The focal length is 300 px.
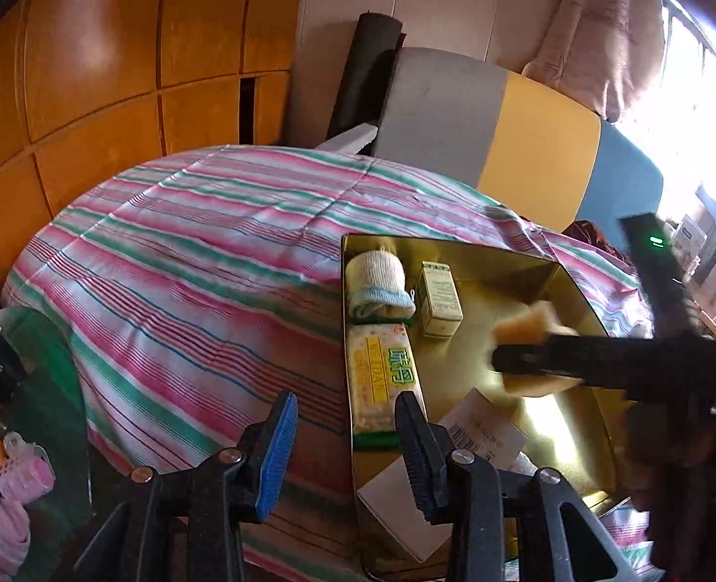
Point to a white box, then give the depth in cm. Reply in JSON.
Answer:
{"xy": [404, 500], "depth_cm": 11.7}

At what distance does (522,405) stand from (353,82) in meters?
1.12

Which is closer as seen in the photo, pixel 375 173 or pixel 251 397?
pixel 251 397

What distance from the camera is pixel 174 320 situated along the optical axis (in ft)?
0.78

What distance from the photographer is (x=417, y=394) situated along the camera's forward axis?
19.6 cm

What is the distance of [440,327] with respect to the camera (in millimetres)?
259

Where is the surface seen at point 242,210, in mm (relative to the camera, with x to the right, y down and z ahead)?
(-158, -114, 389)

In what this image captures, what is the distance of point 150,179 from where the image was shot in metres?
0.46

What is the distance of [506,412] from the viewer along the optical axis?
220 mm

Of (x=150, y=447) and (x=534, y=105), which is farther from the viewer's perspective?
(x=534, y=105)

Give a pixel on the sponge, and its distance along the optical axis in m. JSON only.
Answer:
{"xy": [529, 326], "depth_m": 0.192}

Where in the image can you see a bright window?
[697,98]

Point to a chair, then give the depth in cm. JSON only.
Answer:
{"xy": [500, 122], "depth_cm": 80.2}

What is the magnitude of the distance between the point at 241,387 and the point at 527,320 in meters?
0.22

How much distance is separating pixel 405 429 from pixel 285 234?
30.1 cm

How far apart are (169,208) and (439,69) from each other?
3.036 ft

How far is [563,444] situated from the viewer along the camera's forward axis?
19.8 cm

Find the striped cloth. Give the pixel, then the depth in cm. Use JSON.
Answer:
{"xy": [195, 250], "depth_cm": 31.4}

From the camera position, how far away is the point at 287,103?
115.9cm

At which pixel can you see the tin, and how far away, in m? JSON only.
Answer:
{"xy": [574, 290], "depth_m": 0.289}

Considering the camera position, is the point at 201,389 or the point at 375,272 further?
the point at 375,272

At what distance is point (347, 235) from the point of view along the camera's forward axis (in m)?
0.28

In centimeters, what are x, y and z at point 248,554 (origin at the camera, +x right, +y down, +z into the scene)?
(-6.6, 15.8, 12.2)
